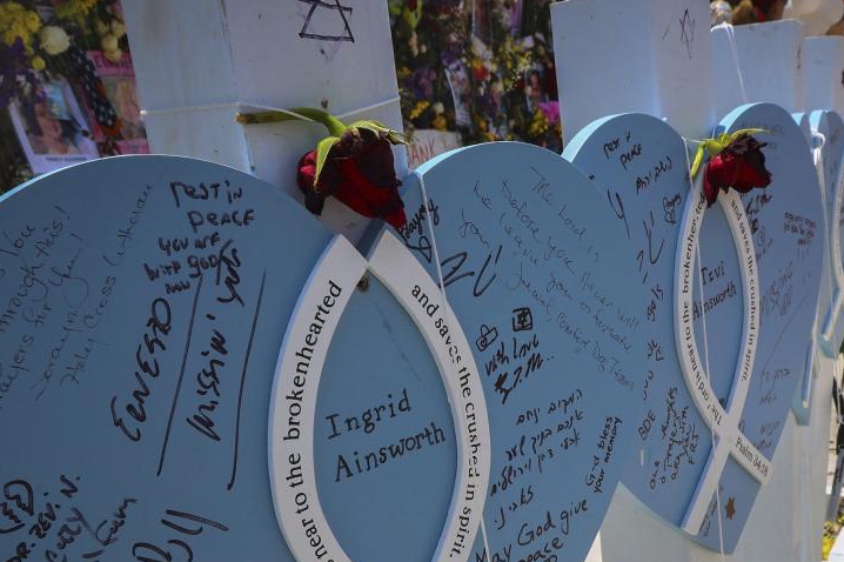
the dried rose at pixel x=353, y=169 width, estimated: 56 millimetres
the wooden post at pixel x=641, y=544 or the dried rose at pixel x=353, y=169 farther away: The wooden post
